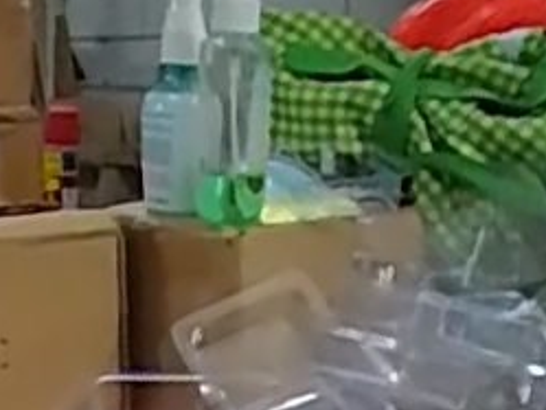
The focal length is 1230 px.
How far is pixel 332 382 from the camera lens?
542 mm

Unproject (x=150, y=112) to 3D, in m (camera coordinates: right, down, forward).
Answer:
(-0.063, -0.048, 0.639)

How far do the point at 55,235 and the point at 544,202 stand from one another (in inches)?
9.89

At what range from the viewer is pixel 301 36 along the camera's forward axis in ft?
2.40

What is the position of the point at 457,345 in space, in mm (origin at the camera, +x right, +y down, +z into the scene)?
(84, 64, 560)

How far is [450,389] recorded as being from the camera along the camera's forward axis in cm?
56.1

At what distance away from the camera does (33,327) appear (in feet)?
1.88

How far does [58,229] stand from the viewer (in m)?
0.60

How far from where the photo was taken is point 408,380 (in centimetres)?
55.6

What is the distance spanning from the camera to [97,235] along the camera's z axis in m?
0.60

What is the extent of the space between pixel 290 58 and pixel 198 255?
18.6 centimetres

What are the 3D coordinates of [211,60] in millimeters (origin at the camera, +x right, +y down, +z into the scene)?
(-30, -71, 611)

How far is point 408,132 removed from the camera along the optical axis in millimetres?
687

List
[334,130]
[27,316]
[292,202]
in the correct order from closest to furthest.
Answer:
[27,316]
[292,202]
[334,130]

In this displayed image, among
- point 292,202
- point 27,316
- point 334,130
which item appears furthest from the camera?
point 334,130

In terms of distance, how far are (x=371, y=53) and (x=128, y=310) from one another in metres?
0.22

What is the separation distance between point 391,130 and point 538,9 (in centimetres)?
19.4

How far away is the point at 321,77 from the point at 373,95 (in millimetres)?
38

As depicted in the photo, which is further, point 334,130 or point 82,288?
point 334,130

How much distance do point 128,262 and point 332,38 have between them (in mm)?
202

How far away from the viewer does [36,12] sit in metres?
0.81

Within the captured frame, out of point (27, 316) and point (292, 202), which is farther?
point (292, 202)

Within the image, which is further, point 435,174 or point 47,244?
point 435,174
